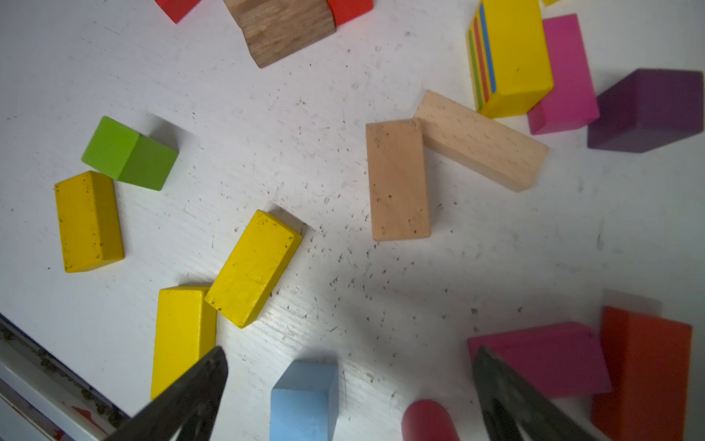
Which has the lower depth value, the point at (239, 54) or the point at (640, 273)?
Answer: Should be the point at (640, 273).
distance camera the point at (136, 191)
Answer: Close to 17.8 cm.
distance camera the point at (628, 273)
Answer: Maybe 13.9 cm.
